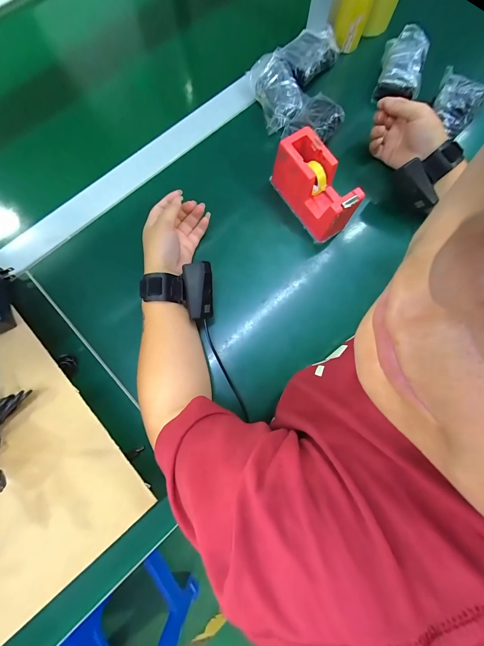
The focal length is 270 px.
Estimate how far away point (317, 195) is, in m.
0.359
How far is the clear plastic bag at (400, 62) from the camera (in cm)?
42.3
